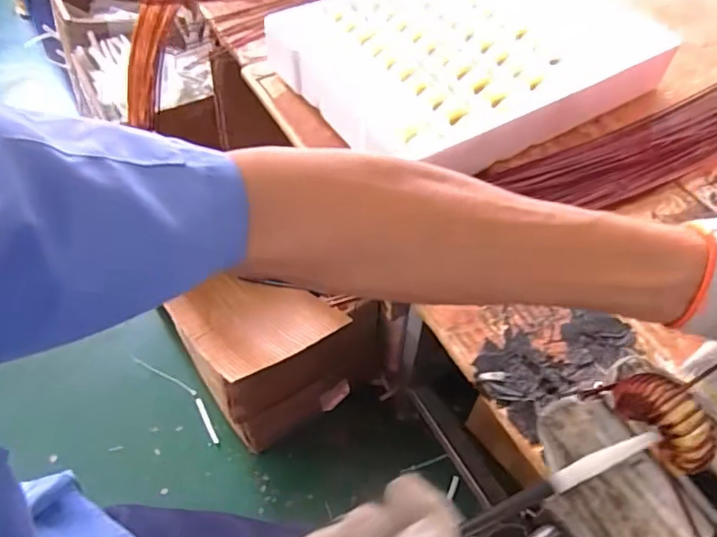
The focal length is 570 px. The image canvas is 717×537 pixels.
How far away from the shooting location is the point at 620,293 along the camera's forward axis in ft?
0.990

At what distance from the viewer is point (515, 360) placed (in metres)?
0.476

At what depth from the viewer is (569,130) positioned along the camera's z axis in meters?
0.645

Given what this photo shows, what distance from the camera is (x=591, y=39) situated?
2.130 feet

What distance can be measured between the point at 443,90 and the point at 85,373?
106.2 cm

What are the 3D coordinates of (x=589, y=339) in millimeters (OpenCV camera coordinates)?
(202, 62, 489)

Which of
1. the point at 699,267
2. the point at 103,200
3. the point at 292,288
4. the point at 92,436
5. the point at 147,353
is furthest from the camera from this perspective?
the point at 147,353

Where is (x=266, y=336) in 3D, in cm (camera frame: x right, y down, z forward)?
(-15.2, 11.2, 94.3)

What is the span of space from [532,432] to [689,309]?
0.182 metres

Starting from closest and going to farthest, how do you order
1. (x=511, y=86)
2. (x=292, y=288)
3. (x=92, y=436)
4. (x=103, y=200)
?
(x=103, y=200)
(x=511, y=86)
(x=292, y=288)
(x=92, y=436)

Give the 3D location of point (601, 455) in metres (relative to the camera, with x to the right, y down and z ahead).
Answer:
(0.127, 0.098, 0.293)

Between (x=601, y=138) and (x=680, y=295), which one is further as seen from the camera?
(x=601, y=138)

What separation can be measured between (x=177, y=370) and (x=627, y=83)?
1.065 meters

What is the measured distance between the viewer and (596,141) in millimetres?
639

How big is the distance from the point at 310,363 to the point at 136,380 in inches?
19.04

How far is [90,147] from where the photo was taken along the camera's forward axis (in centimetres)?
25.7

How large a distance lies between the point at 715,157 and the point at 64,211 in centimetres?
65.5

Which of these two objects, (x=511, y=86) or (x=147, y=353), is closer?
(x=511, y=86)

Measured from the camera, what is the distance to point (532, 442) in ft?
1.418

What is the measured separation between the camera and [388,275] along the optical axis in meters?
0.308

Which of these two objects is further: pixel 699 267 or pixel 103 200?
pixel 699 267

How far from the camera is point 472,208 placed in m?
0.303

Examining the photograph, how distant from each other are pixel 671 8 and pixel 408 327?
64.9cm
